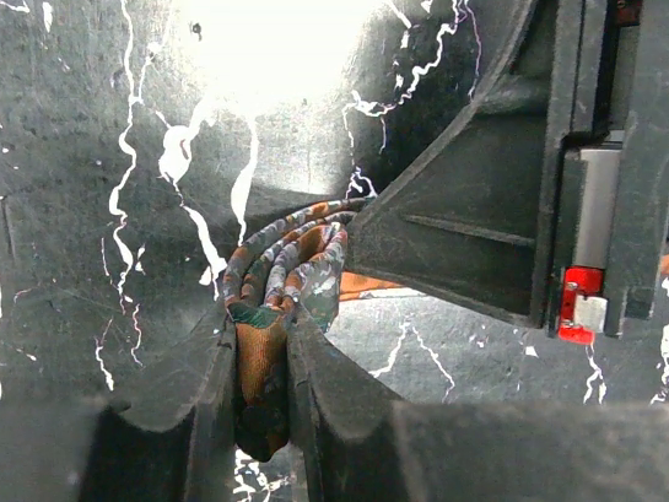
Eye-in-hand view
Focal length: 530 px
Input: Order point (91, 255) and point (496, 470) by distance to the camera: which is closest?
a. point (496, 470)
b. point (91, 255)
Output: a.
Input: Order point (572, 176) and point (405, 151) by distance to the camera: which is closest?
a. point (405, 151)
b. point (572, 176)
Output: b.
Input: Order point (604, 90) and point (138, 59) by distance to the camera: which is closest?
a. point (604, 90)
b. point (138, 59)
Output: a.
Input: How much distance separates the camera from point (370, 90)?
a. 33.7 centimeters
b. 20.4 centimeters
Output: b.
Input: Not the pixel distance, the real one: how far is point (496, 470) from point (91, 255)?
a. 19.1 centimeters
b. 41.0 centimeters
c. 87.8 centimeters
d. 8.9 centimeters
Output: a.
